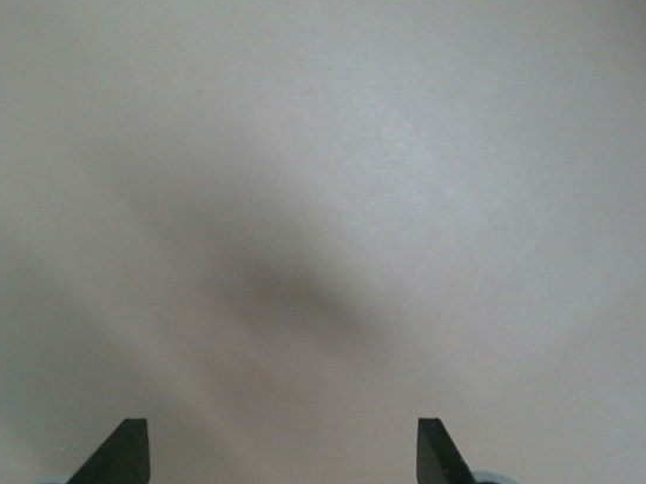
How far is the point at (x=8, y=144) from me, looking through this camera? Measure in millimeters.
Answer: 342 mm
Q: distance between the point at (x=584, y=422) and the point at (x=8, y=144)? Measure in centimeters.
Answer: 49.1 cm
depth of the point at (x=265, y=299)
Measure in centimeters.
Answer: 34.9 cm
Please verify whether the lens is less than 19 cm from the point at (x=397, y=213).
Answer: No
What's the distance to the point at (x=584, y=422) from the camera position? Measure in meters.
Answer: 0.351 m
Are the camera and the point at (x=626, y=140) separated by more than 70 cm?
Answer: No
